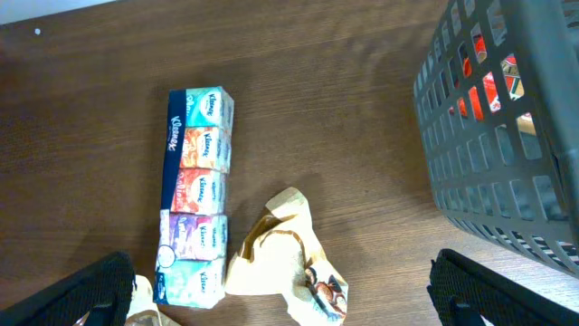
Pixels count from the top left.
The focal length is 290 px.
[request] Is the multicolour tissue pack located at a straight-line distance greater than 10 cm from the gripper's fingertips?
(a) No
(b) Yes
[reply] b
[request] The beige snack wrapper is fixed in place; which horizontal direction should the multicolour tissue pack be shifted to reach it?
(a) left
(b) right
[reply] b
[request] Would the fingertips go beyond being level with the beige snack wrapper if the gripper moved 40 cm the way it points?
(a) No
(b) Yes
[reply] b
